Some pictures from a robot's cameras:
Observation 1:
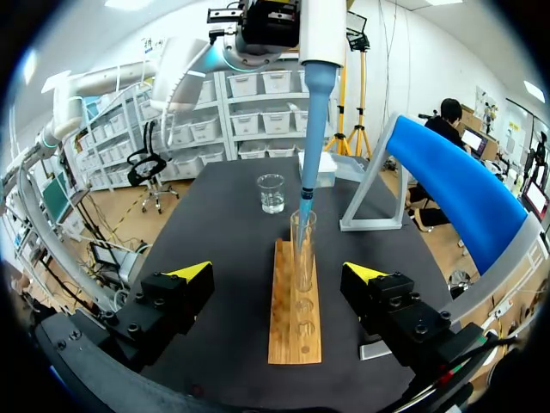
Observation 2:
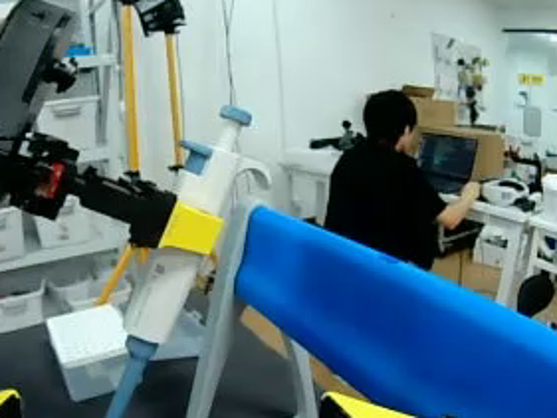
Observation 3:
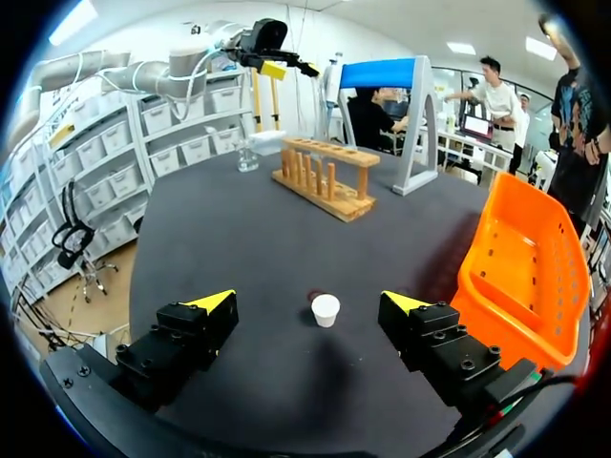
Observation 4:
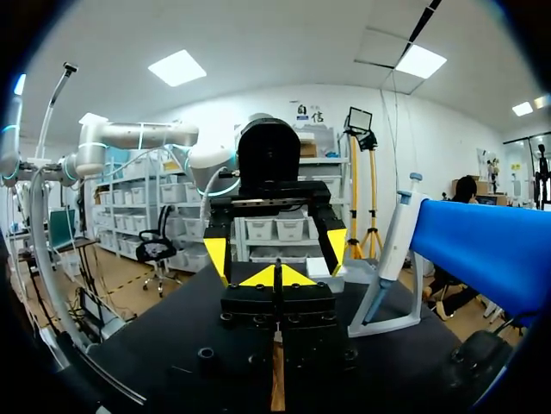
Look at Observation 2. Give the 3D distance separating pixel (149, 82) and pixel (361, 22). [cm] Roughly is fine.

They're about 195 centimetres apart.

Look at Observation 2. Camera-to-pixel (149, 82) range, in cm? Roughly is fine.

I'd estimate 223 centimetres.

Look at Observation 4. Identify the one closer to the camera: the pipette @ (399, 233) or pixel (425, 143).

The closer one is the pipette @ (399, 233).

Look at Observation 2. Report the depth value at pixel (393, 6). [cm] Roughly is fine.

Roughly 345 centimetres from the viewpoint.

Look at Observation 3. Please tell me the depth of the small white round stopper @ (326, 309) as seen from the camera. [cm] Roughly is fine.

Approximately 14 centimetres.

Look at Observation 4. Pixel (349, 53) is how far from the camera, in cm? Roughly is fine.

Maybe 148 centimetres.

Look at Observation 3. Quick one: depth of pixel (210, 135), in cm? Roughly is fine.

161 centimetres or so.

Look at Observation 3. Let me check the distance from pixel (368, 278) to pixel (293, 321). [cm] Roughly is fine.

Straight line: 9 centimetres.

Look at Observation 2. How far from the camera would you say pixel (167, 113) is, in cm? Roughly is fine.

Somewhere near 233 centimetres.

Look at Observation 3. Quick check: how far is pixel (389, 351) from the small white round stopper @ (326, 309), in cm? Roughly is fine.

It comes to 6 centimetres.

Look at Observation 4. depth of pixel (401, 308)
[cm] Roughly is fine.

That's 30 centimetres.

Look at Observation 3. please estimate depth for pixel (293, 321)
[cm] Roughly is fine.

Close to 16 centimetres.

